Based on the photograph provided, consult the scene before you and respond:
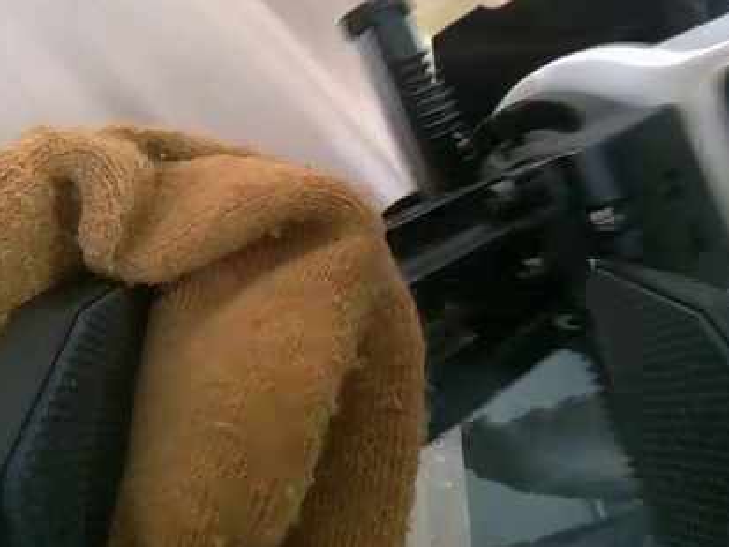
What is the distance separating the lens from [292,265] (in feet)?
0.267

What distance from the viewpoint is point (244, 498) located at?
72 millimetres

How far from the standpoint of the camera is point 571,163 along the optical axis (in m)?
0.120

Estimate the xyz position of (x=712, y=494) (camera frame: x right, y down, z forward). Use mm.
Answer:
(35, 23, 75)

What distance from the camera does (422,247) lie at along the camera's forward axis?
12.2 centimetres

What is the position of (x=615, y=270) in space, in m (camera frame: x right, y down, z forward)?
(0.033, 0.000, 0.096)

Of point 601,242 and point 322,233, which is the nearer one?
point 322,233

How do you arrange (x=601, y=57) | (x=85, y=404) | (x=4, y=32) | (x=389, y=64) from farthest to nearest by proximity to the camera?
(x=389, y=64) > (x=601, y=57) > (x=4, y=32) > (x=85, y=404)

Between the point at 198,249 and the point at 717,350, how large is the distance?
5.7 centimetres

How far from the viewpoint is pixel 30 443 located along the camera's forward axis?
0.059 m

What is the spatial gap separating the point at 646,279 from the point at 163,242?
59 mm

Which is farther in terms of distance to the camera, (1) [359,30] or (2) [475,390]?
(1) [359,30]

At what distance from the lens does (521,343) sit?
126 millimetres

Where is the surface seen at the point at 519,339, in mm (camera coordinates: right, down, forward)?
(27, 11, 126)

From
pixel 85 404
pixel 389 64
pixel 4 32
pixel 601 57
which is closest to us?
pixel 85 404

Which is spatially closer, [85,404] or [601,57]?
[85,404]

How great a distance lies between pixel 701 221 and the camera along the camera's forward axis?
0.418 feet

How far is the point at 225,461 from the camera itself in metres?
0.072

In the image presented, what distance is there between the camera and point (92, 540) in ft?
0.232

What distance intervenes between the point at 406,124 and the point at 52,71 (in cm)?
8.2

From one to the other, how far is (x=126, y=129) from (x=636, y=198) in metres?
0.086

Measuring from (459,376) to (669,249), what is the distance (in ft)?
0.141
